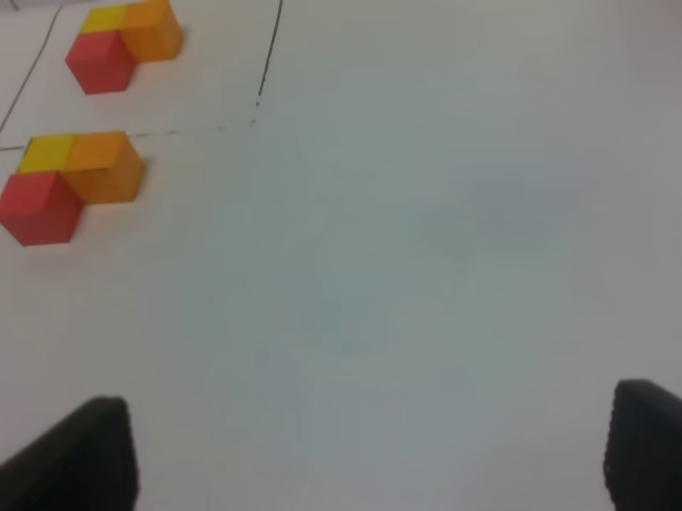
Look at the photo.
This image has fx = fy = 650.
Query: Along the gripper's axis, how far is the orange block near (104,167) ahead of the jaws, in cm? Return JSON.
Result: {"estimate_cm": 37.5}
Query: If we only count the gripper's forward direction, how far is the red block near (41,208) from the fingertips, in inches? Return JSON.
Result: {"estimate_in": 13.9}
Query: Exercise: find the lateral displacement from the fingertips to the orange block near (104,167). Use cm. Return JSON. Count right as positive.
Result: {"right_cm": -16.7}
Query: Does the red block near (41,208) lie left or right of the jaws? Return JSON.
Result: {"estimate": "left"}
